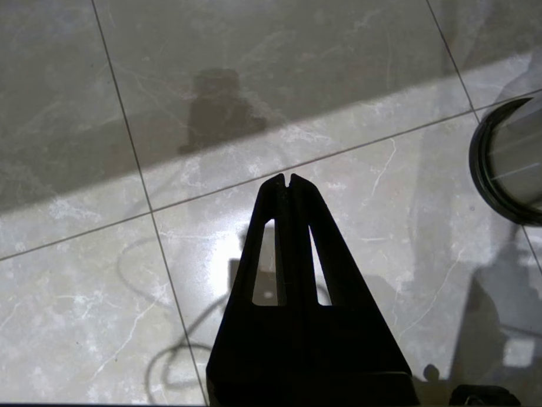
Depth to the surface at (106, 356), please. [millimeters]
The depth is 622 millimeters.
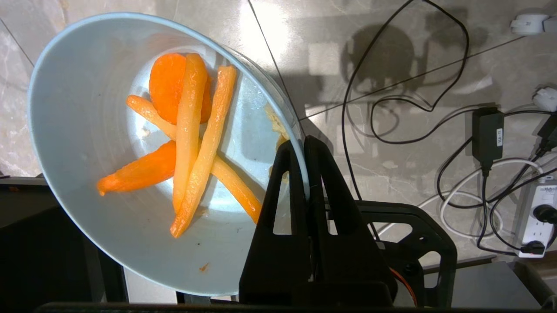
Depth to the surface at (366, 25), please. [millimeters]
The depth is 580 millimeters.
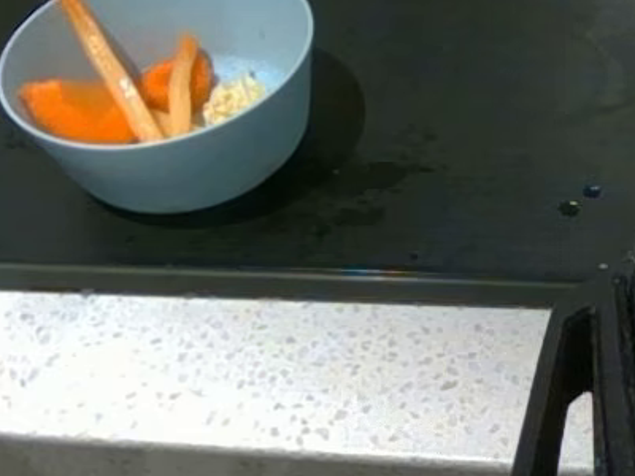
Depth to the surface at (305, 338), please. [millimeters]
The depth is 363 millimeters.
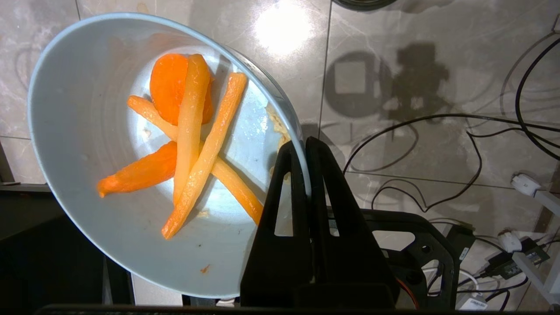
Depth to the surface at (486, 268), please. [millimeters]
The depth is 756 millimeters.
